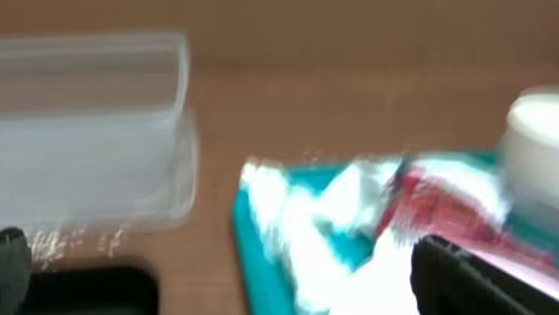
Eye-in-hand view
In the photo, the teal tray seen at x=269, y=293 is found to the right of the gripper.
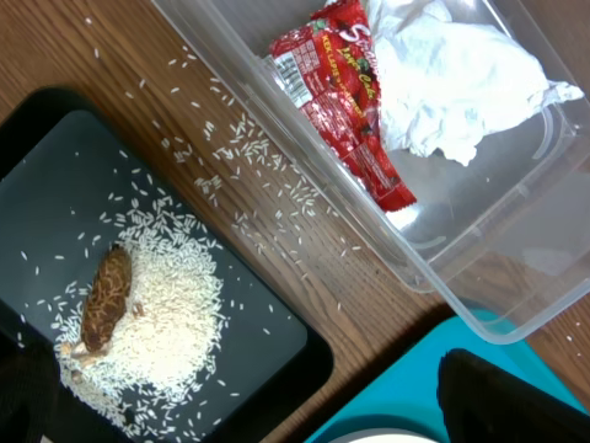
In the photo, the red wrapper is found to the right of the gripper.
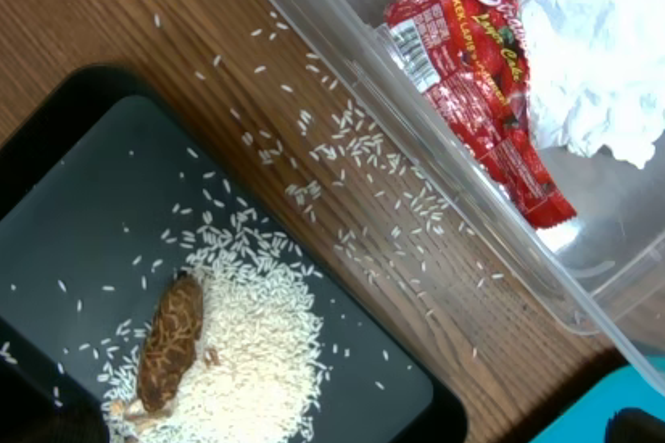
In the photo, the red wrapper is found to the right of the gripper.
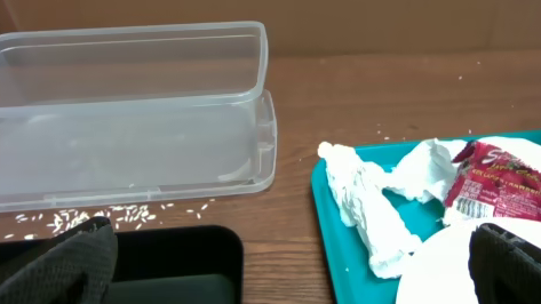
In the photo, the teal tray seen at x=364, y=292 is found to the right of the gripper.
